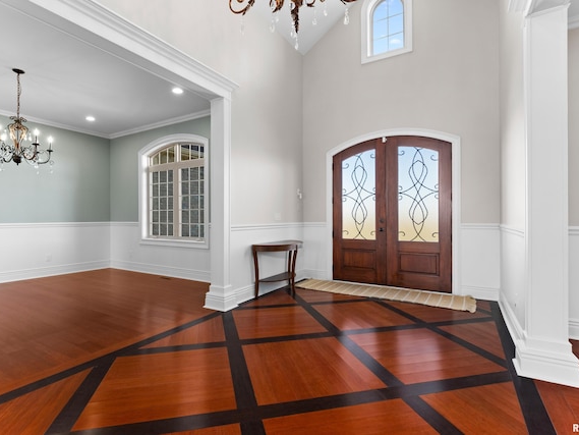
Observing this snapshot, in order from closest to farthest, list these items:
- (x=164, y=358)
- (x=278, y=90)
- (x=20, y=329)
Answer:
(x=164, y=358) < (x=20, y=329) < (x=278, y=90)

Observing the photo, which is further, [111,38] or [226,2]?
[226,2]

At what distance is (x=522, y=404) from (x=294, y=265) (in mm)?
3011

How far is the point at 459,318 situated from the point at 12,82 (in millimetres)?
6368

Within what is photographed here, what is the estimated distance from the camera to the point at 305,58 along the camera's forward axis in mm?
5325

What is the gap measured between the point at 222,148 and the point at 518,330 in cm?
339

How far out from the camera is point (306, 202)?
5.26 metres

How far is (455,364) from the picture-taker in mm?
2267

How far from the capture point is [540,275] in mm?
2108

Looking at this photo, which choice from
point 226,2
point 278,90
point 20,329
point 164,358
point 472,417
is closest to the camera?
point 472,417

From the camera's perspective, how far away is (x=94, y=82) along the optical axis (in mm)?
3938

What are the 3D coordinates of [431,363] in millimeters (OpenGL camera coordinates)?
(1071, -1098, -2275)

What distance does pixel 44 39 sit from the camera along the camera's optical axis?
2.99 m

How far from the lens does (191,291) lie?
441 cm

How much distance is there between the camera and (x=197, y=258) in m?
5.28

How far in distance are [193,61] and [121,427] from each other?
312 cm

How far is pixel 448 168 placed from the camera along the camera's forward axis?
167 inches

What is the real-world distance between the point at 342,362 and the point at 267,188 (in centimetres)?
269

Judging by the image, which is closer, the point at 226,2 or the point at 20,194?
the point at 226,2

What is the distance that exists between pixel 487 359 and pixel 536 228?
3.48ft

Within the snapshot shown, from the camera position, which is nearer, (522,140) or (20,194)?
(522,140)

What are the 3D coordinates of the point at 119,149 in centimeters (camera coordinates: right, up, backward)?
(-374, 150, -639)

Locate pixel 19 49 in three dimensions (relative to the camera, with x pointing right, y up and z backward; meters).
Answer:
(-2.97, 1.85, -3.16)
